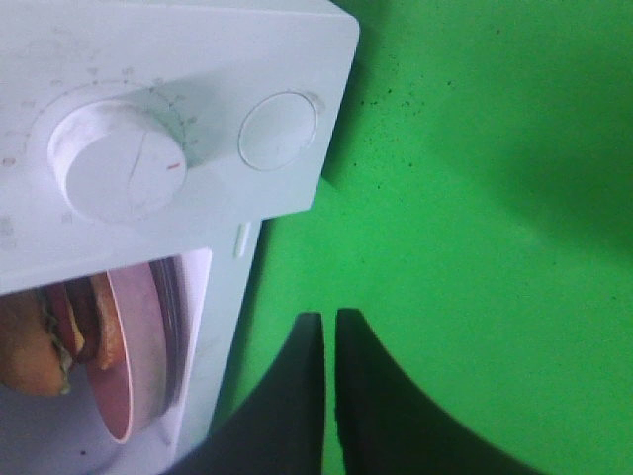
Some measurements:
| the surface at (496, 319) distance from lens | 0.174 m |
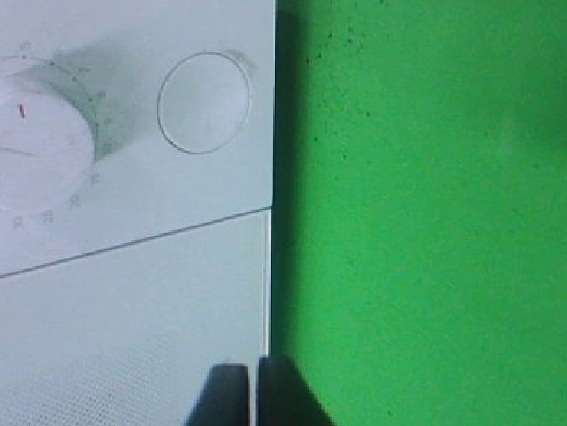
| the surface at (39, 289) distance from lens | 0.237 m |
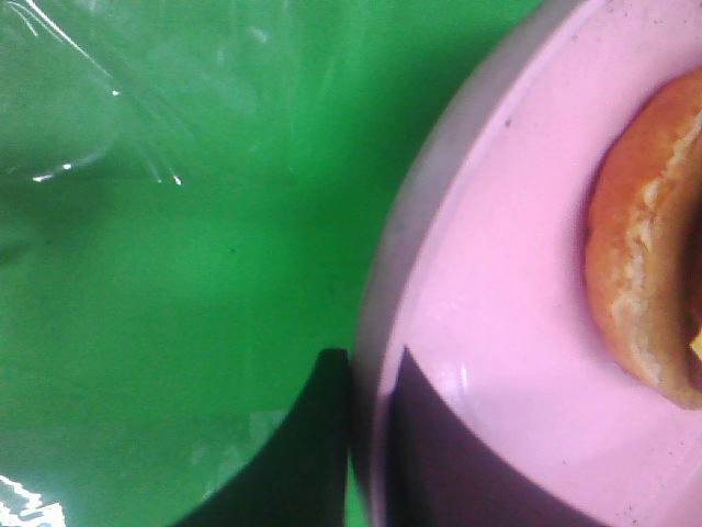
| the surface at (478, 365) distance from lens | 0.134 m |
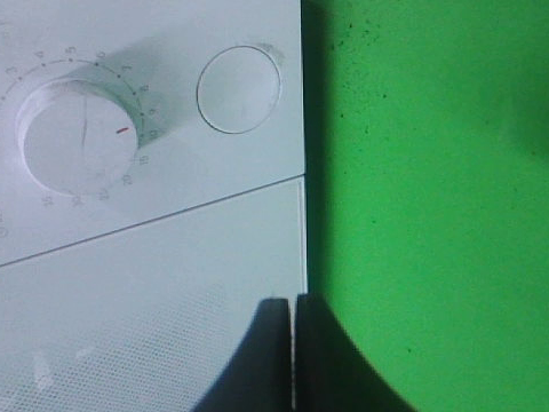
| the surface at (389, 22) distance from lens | 0.193 m |
